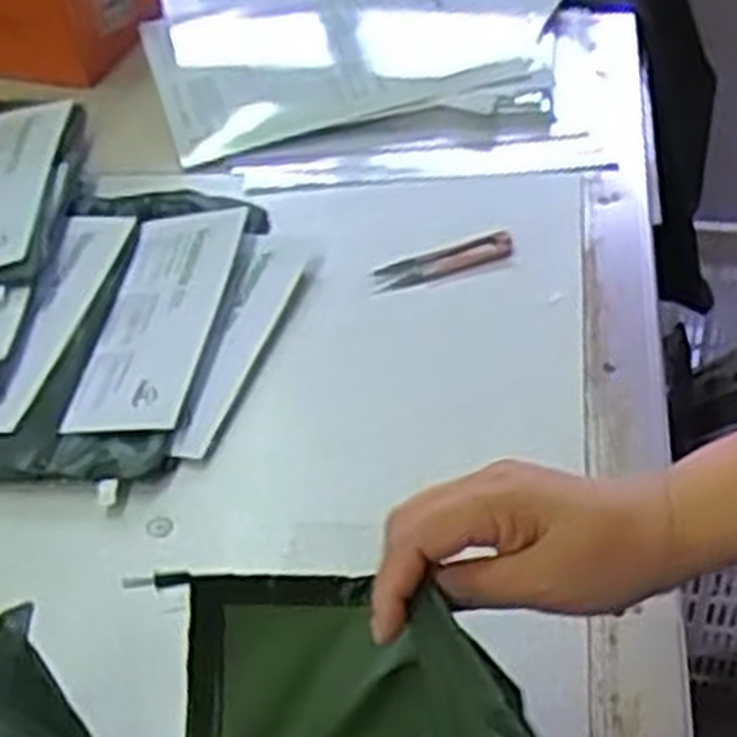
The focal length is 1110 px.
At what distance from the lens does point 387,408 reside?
2.346ft

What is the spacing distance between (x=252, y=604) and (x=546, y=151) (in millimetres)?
563

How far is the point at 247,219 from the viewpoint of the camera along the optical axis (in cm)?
84.0

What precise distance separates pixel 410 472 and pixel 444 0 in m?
0.684

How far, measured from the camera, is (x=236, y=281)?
0.794 meters

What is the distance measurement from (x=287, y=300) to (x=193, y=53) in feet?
1.824

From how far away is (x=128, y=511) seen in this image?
0.653 meters

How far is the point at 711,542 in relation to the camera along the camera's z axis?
406 millimetres

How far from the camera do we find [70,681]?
56.6cm

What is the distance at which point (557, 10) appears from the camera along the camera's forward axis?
112.9 centimetres

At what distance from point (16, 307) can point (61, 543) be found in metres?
0.205

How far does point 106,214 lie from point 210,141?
0.466 feet

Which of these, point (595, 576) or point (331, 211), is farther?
point (331, 211)

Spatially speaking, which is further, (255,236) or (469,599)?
(255,236)

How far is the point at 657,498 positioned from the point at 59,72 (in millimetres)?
812

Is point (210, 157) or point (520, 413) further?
point (210, 157)

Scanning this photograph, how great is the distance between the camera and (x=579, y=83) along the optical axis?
1.010m

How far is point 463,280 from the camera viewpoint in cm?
80.0

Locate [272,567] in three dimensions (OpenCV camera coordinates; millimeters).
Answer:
(-53, 112, 624)

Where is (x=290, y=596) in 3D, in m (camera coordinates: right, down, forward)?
(-0.034, 0.100, 0.486)

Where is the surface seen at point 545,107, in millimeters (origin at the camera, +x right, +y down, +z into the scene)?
(151, -214, 969)

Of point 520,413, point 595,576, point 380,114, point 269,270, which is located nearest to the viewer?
point 595,576

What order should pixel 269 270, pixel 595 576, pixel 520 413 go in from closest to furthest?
1. pixel 595 576
2. pixel 520 413
3. pixel 269 270
